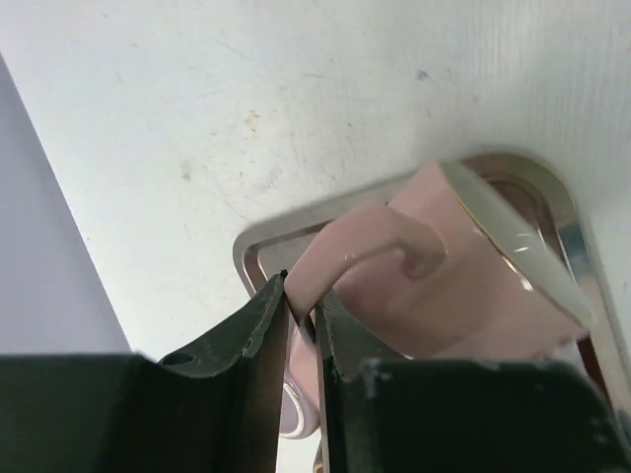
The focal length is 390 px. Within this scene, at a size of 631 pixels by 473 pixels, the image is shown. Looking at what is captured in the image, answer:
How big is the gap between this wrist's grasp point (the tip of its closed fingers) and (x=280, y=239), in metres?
0.164

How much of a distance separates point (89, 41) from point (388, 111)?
29.1 cm

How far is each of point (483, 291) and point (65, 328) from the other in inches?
22.78

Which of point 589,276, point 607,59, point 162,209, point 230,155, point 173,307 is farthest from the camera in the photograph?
point 173,307

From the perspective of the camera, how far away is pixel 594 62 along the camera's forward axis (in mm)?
165

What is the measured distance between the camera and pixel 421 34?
0.196m

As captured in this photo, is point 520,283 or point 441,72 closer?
point 520,283

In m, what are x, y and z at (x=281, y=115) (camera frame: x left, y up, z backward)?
(0.022, 0.085, -0.264)

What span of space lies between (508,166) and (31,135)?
538mm

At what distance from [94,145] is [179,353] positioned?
0.411 m

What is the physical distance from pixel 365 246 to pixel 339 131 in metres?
0.159

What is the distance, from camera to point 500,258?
0.356ft

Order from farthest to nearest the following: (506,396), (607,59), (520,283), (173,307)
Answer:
(173,307), (607,59), (520,283), (506,396)

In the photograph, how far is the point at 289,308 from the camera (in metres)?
0.127

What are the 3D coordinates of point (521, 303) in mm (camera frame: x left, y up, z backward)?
(-58, -17, -108)

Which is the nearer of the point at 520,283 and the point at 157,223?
the point at 520,283

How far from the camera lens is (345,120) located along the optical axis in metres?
0.240

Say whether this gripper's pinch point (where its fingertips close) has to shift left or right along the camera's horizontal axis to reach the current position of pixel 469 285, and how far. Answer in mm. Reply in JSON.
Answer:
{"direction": "right", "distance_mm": 51}

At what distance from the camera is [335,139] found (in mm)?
249

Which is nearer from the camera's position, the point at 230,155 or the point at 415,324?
the point at 415,324

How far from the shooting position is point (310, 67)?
238 millimetres

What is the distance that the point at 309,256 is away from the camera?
11.5cm

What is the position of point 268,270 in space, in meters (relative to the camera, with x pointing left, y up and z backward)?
(0.039, -0.026, -0.337)

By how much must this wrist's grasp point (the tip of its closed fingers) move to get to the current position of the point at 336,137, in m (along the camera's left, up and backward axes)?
(-0.020, 0.083, -0.099)

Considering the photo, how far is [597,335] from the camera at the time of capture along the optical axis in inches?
8.17

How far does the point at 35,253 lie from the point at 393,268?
1.729 ft

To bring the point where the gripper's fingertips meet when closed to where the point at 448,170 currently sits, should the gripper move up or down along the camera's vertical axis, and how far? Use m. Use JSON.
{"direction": "up", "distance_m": 0.042}
